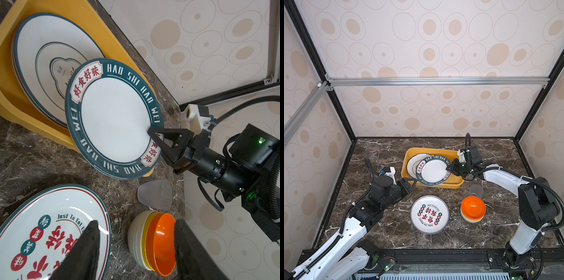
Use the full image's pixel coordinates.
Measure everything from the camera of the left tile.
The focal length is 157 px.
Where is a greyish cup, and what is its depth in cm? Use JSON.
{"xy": [155, 193], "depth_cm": 40.1}
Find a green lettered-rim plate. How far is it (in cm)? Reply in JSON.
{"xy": [115, 121], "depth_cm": 27.7}
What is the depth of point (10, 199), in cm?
21.5
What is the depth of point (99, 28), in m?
0.319
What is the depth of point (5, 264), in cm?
19.5
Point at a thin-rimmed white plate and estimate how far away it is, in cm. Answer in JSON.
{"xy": [45, 55], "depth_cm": 26.6}
